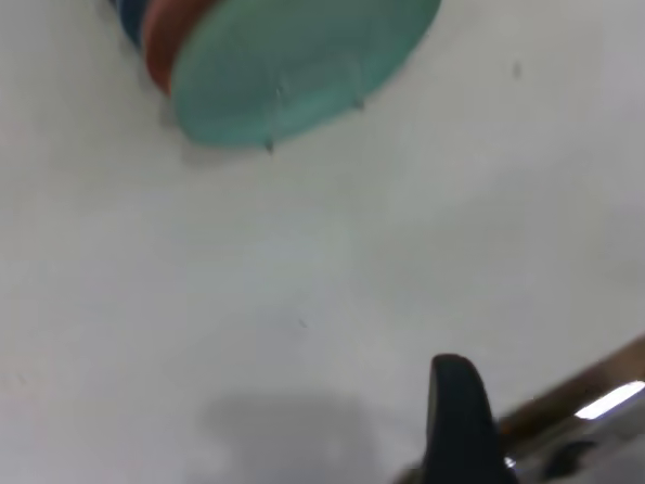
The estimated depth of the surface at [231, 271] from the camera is 52.0 centimeters.
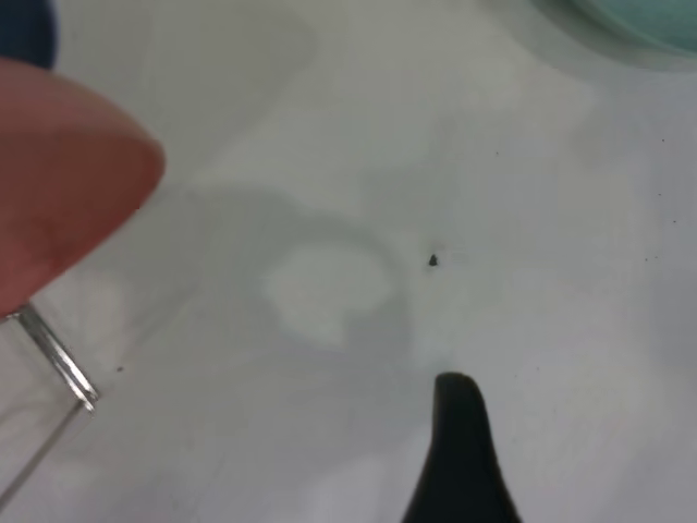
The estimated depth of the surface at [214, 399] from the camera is 24.4 centimeters.
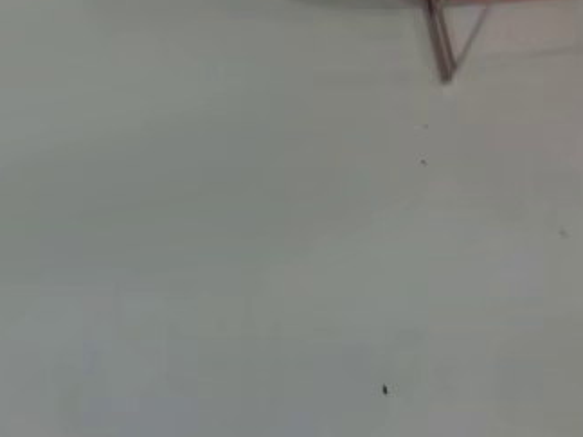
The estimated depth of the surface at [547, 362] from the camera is 47.0 centimeters.
